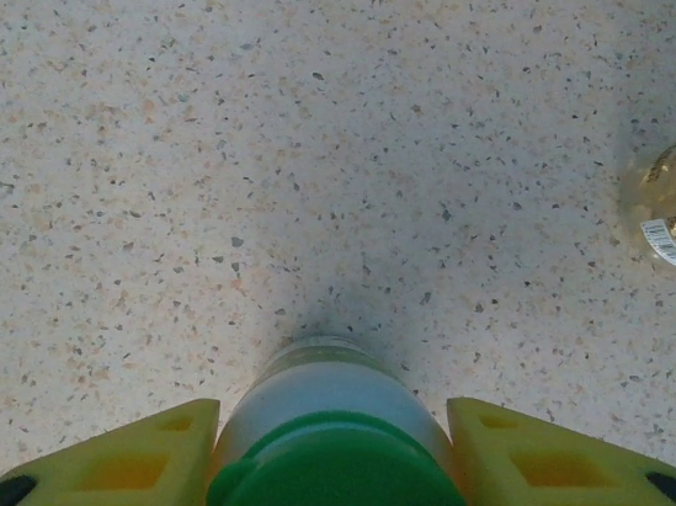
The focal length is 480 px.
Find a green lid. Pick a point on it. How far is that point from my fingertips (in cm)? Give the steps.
Where the fingertips would meet: pixel (336, 424), depth ≈ 9.3 cm
Green lid: pixel (354, 477), depth ≈ 6.5 cm
Forward = object depth - fingertip depth = 6.5 - 9.3 = -2.8 cm
Right of the fingertips ≈ 0.2 cm
Down from the fingertips ≈ -0.3 cm
Total distance = sqrt(forward^2 + right^2 + down^2) = sqrt((-2.8)^2 + 0.2^2 + (-0.3)^2) = 2.8 cm
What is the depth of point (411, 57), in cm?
18.7
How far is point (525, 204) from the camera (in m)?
0.18
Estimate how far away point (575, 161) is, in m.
0.19
